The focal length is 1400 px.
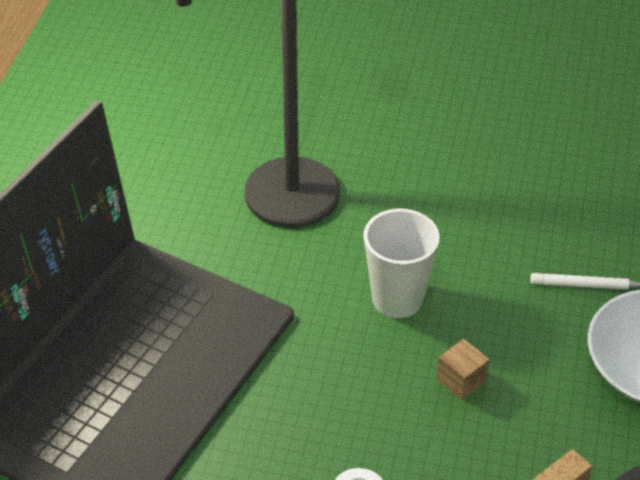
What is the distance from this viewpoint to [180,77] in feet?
5.87

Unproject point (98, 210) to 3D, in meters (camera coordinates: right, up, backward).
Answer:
(-0.237, 0.032, -1.496)

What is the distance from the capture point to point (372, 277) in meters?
1.48

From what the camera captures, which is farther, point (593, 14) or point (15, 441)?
point (593, 14)

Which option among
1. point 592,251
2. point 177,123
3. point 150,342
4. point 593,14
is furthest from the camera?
point 593,14

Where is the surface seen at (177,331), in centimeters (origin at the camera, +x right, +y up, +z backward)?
(-15.1, -9.7, -148.3)

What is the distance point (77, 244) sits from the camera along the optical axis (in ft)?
4.86

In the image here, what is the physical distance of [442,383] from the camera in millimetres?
1450

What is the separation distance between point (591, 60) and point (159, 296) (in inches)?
26.42

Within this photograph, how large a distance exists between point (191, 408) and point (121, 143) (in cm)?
42.3

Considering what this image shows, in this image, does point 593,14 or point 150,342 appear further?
point 593,14

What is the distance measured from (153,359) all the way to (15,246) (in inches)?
7.40

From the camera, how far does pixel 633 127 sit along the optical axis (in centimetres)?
172.5

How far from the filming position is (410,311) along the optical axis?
4.947 feet

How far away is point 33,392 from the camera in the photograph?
4.682 ft

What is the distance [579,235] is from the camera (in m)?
1.60

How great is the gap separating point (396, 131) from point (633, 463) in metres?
0.53
